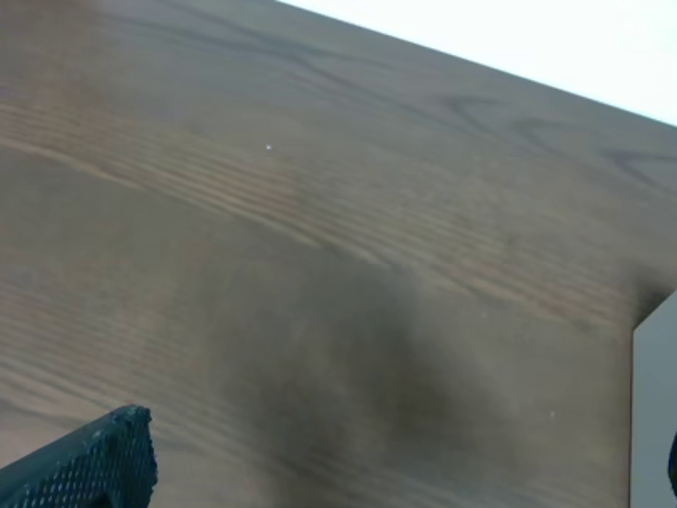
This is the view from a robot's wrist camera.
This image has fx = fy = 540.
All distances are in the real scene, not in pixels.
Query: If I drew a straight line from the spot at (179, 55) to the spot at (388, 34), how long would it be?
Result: 25 cm.
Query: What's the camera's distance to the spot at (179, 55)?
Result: 60 cm.
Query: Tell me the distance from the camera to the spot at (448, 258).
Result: 47 cm.
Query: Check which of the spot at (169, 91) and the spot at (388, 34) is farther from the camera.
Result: The spot at (388, 34).
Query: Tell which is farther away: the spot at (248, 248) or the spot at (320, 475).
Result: The spot at (248, 248).
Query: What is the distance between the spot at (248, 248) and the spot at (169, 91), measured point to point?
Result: 21 cm.
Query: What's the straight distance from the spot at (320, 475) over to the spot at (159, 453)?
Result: 10 cm.
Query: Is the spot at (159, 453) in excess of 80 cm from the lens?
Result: Nope.
